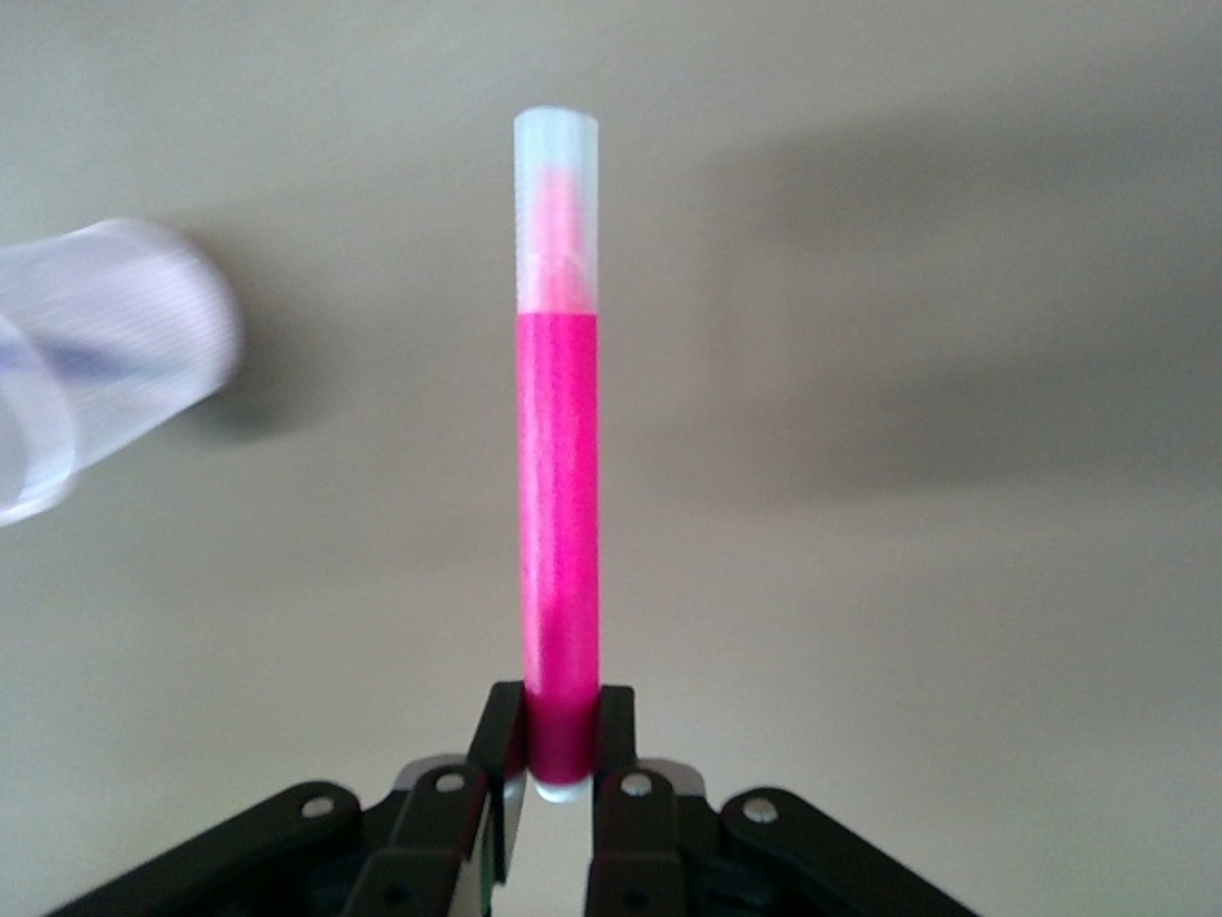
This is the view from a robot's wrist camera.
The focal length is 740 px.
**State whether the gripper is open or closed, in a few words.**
Closed on an object

**What's the biggest dimension of the magenta-pink pen near 558,478, in m? Reply in plain English.**
My estimate is 0.136 metres.

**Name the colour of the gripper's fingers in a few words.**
Black

**Give me the width of the magenta-pink pen near 558,478, please. Measure in m. Reply in plain English.**
Somewhere near 0.016 metres.

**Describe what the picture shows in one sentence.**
A black two-fingered gripper holds a bright pink marker with a translucent cap above a plain greyish surface, with a blurry, whitish translucent cylindrical container lying at the left edge.

